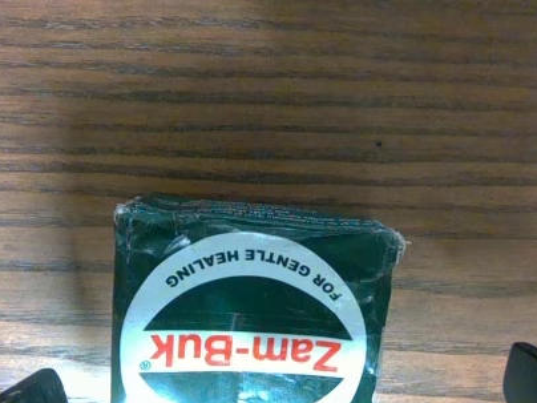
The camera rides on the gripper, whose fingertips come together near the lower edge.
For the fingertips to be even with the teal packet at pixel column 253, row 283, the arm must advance 1 cm.
